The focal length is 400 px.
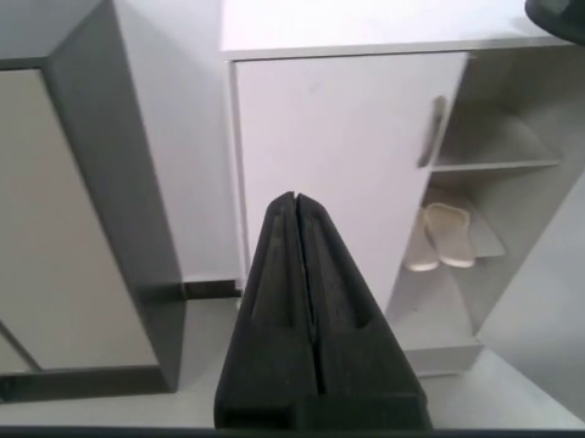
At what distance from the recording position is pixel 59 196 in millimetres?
518

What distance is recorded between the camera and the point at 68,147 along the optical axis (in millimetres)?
472

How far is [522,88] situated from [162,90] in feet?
2.187

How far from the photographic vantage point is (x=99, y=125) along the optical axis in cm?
54.9

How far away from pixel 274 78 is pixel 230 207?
537 millimetres

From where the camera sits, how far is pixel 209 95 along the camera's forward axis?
768 mm

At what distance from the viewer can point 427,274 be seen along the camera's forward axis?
3.485ft

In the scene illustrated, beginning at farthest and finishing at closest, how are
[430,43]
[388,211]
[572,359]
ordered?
[572,359], [388,211], [430,43]

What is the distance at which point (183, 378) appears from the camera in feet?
3.274

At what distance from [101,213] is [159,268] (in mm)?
322

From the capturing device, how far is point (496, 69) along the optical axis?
0.803 metres

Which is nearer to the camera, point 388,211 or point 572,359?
point 388,211

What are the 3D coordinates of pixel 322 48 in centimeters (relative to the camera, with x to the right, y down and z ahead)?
(3.0, -18.3, 43.6)

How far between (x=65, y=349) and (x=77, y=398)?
245mm

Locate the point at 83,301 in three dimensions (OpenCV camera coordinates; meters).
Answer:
(-0.368, 0.144, 0.677)

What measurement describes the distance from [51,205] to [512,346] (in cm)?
90.8

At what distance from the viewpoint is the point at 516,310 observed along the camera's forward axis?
825 millimetres

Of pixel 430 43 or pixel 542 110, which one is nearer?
pixel 430 43

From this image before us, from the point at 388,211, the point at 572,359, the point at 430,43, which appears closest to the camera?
the point at 430,43

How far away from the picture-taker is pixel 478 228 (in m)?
0.889

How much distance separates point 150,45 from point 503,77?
0.671m

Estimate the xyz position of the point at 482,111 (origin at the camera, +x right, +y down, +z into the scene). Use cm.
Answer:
(36.2, -20.8, 80.7)
